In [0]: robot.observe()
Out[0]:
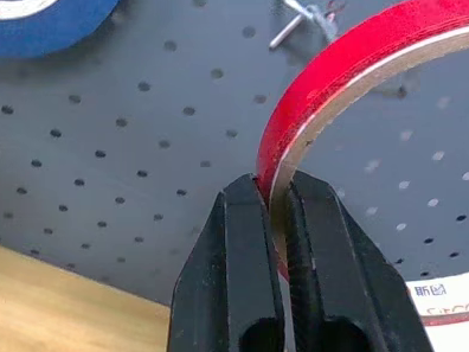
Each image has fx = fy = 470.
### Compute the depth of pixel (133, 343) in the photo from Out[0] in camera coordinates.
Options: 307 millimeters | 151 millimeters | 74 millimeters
307 millimeters

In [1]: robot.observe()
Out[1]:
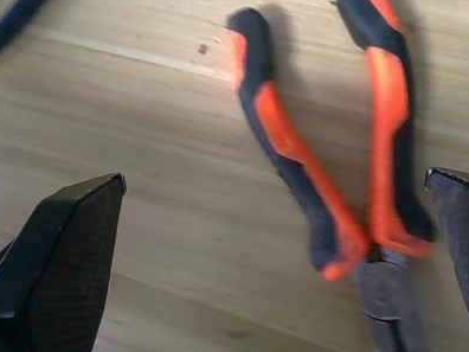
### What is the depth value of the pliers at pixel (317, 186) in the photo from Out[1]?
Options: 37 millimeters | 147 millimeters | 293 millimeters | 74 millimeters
147 millimeters

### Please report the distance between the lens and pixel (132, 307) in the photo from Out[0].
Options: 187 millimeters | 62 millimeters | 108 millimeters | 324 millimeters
324 millimeters

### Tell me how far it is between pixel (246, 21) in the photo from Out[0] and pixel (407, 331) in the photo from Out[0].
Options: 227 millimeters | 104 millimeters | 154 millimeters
154 millimeters

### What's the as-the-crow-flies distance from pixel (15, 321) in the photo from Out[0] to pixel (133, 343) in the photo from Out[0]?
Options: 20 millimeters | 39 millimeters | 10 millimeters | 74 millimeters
74 millimeters

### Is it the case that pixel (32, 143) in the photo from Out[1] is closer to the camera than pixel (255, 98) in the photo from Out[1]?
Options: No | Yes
No

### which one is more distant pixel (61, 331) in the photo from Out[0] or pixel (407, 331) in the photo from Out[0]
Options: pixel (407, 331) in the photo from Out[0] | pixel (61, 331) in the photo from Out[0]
pixel (61, 331) in the photo from Out[0]

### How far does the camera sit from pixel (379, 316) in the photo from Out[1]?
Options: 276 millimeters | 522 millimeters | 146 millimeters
146 millimeters

